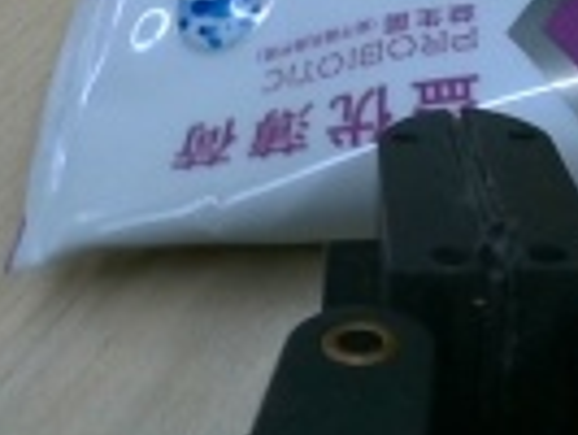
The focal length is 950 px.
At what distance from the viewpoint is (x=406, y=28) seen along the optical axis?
10.9 centimetres

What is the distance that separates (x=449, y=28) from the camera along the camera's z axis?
0.346 feet

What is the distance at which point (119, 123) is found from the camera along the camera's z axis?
125 mm

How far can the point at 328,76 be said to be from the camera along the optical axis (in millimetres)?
118

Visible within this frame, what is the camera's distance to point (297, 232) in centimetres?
11.5

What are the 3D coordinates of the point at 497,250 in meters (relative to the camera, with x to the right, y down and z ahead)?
(0.015, 0.002, 0.068)

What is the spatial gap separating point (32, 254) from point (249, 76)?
0.115ft

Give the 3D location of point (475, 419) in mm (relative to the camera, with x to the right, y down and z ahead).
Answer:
(14, 15, 70)

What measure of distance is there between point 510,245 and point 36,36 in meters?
0.099

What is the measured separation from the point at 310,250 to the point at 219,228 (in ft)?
0.050

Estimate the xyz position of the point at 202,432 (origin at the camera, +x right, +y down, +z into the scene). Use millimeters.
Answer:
(-10, 25, 118)

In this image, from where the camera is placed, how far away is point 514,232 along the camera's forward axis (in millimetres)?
70

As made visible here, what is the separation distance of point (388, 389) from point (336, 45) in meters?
0.069

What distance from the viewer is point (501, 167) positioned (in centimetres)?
7.9

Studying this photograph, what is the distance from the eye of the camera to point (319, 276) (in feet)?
0.407

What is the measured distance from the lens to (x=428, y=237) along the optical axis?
0.232 feet

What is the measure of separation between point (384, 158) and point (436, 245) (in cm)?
1.6

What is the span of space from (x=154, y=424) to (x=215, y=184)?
30mm
